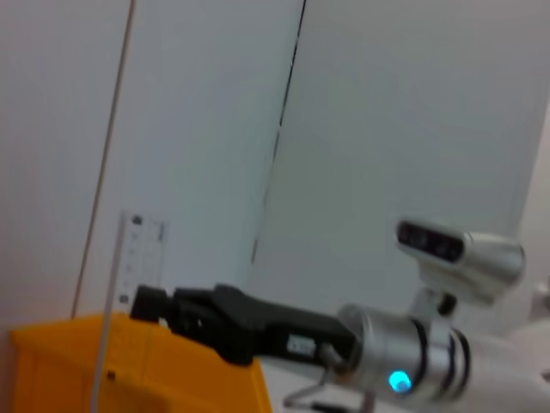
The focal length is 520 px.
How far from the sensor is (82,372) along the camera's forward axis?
16.90 inches

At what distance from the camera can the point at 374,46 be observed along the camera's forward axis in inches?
31.25

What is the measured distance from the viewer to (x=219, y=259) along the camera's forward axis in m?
0.789

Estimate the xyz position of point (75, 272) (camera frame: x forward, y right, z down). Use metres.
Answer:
(0.524, -0.192, 0.064)

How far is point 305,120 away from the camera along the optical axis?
0.843 m

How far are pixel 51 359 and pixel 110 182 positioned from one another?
0.588 feet

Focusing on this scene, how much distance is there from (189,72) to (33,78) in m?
0.211

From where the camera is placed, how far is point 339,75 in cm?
81.6

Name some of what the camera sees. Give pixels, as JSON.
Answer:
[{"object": "ruler", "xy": [131, 258]}]

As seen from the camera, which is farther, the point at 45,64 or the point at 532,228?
the point at 532,228

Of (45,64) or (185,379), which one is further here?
(185,379)

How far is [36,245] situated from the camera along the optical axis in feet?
1.554

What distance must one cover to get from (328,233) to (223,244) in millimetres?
177

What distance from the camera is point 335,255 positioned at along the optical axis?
84.4 centimetres

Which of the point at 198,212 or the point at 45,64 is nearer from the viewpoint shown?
the point at 45,64

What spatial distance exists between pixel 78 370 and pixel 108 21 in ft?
1.011

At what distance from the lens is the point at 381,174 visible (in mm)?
807

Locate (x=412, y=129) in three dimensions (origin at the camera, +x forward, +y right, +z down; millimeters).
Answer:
(786, 214, -118)
